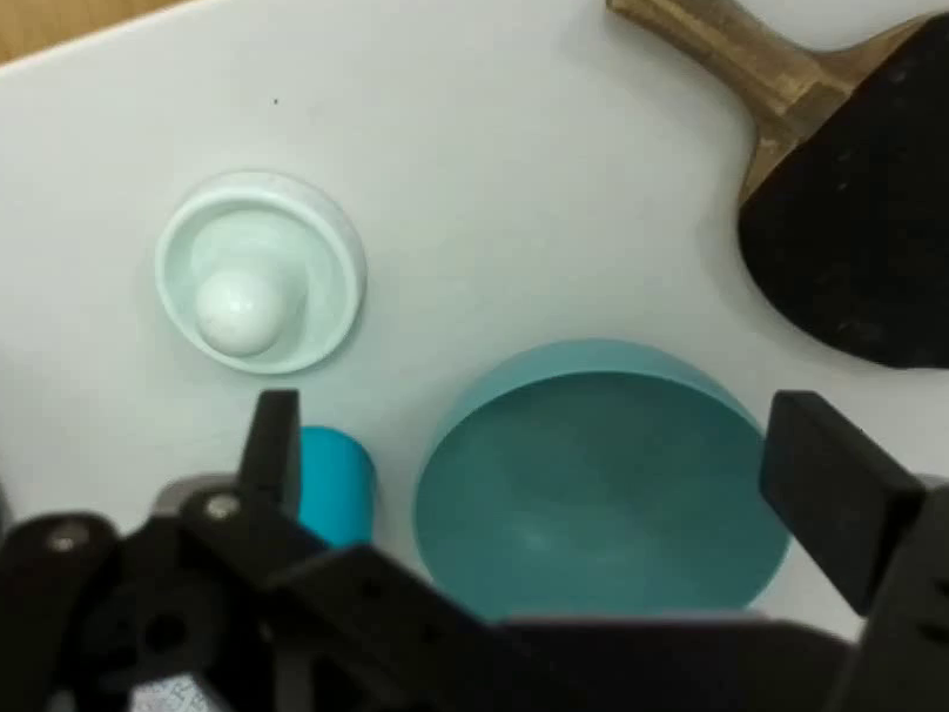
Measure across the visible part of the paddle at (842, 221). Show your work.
Physical size ~ 13.5 cm
Endpoints: (818, 340), (883, 32)
Apparent size = sqrt((883 - 818)**2 + (340 - 32)**2) = 315 px
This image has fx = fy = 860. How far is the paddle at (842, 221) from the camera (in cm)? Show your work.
Depth = focal length * physical size / apparent size = 860 * 13.5 / 315 = 36.9 cm
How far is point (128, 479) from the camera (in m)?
0.514
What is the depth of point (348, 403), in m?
0.466
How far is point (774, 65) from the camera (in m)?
0.340
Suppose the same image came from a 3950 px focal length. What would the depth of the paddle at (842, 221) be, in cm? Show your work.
Depth = focal length * physical size / apparent size = 3950 * 13.5 / 315 = 169.3 cm
